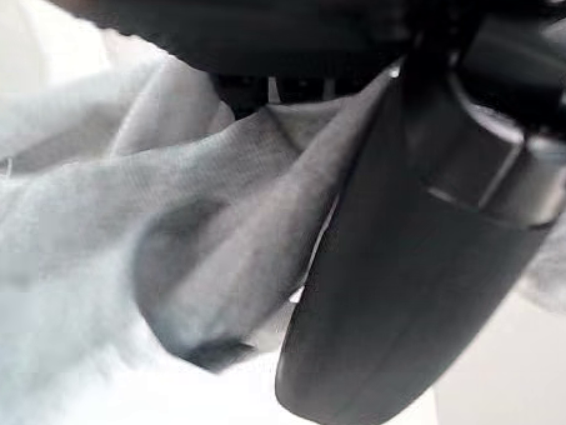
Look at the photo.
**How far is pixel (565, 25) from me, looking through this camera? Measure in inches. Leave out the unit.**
2.0

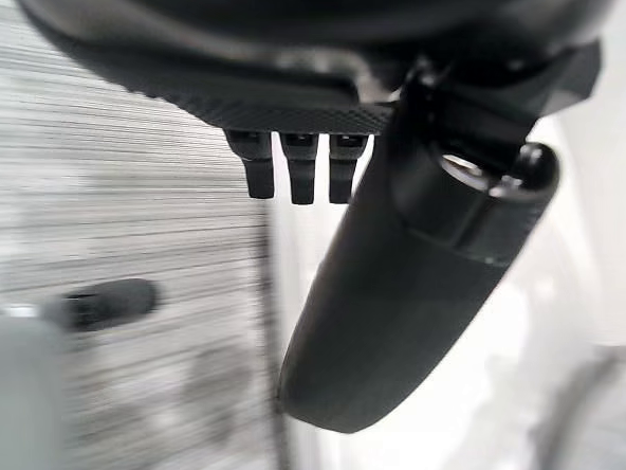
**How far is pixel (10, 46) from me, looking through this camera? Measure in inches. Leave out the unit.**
7.9

